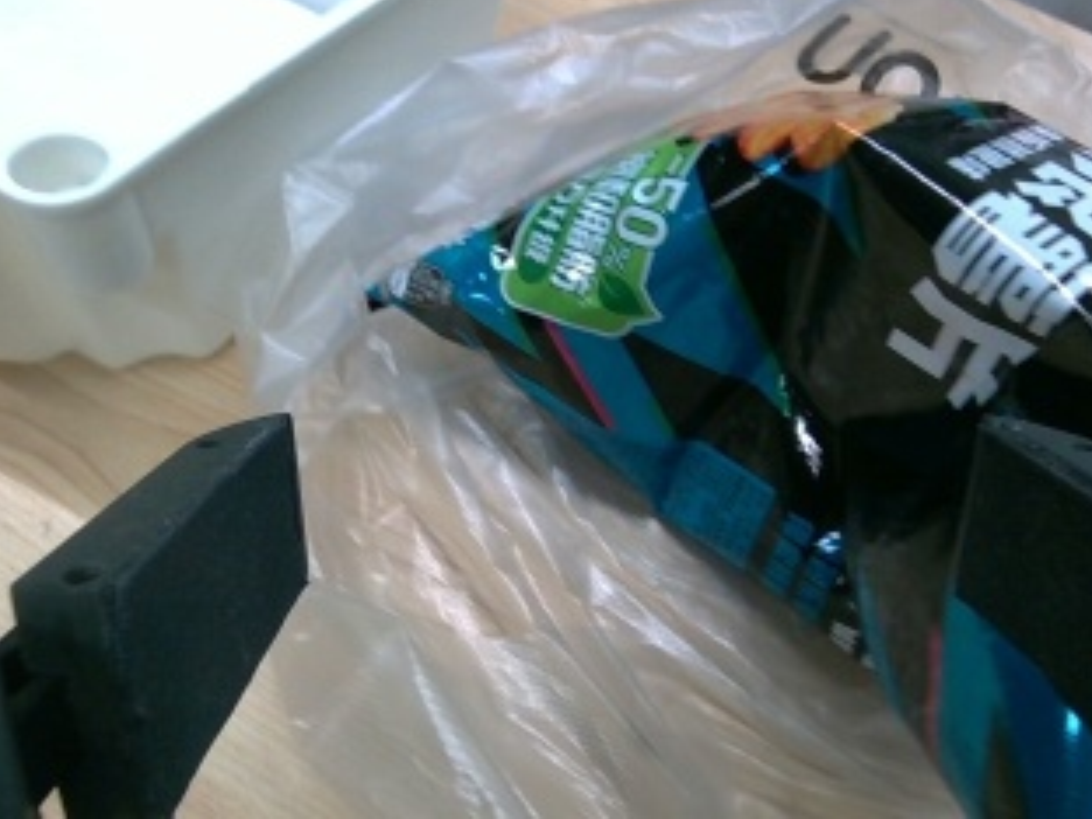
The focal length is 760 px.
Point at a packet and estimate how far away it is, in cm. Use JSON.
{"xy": [848, 271], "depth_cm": 14.5}
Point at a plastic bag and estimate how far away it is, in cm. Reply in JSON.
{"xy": [540, 670], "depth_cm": 17.3}
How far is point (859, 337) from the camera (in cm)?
14.7
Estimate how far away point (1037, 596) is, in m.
0.082
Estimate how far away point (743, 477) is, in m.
0.180
